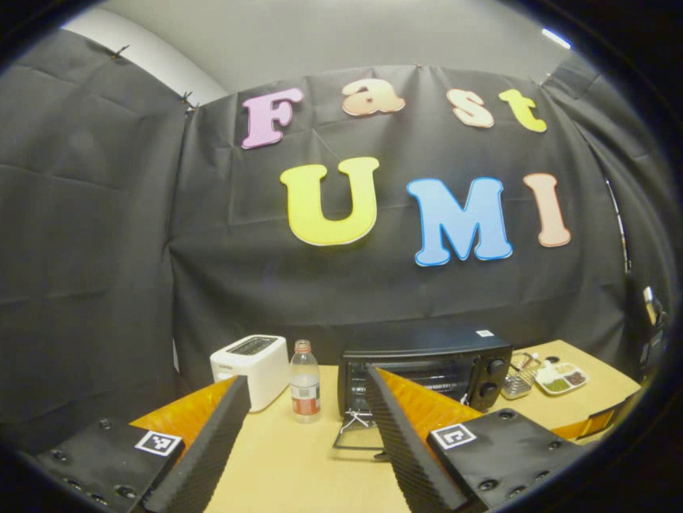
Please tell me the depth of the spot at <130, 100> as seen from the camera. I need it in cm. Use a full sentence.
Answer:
The camera sees the spot at <130, 100> at a depth of 65.1 centimetres.
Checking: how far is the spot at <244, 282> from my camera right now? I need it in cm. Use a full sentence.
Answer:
From where the picture was taken, the spot at <244, 282> is about 87.8 centimetres away.
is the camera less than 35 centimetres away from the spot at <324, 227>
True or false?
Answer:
False
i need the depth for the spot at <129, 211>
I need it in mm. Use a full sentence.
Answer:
The camera is separated from the spot at <129, 211> by 683 millimetres.
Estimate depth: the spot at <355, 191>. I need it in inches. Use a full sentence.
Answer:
Along the camera's viewing axis, the spot at <355, 191> is 34.0 inches out.
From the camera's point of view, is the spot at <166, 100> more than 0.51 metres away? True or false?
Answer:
True
